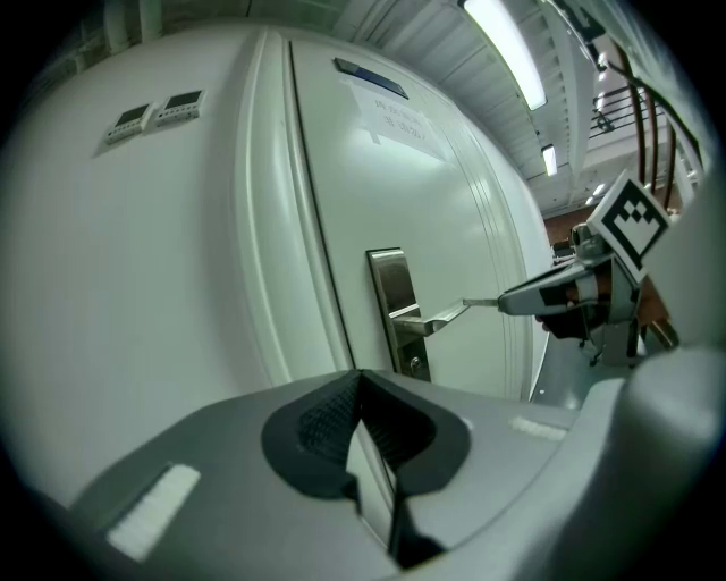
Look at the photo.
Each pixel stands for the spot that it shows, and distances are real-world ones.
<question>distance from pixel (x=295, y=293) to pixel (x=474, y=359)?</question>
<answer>44.5 centimeters</answer>
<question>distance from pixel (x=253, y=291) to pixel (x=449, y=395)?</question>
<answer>18.5 centimeters</answer>
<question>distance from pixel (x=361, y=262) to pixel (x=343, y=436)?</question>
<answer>20.5 centimeters</answer>
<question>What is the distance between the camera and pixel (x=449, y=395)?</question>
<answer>6.9 centimeters</answer>
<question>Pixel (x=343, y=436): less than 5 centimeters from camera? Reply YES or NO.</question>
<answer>NO</answer>
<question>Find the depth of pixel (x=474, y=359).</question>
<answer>37.5 centimeters</answer>
